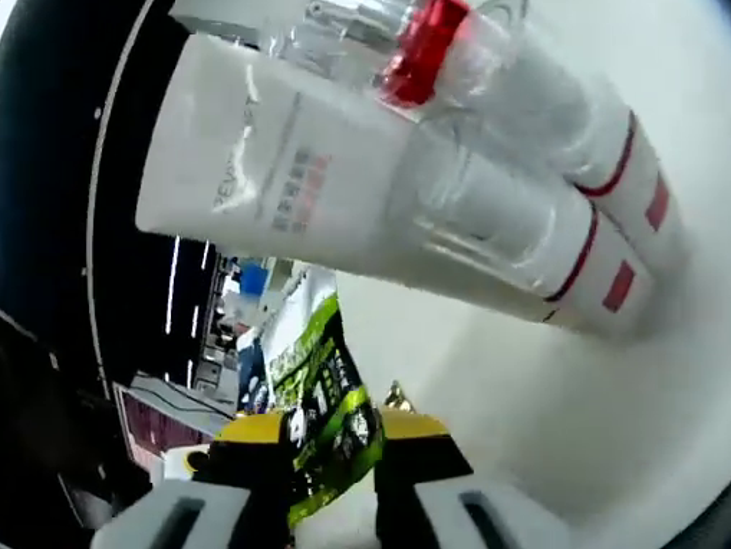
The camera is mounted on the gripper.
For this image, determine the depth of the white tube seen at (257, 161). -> 69 millimeters
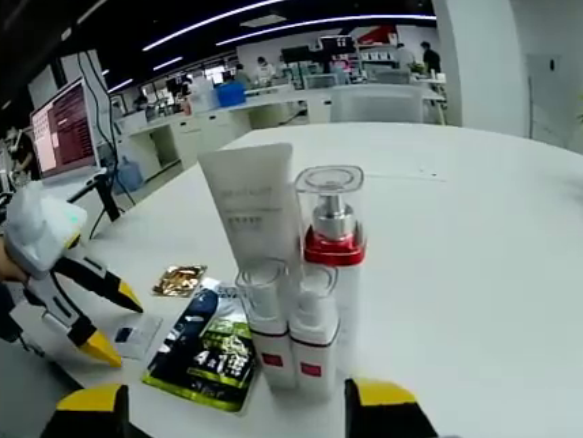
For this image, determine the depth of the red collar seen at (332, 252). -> 161 millimeters
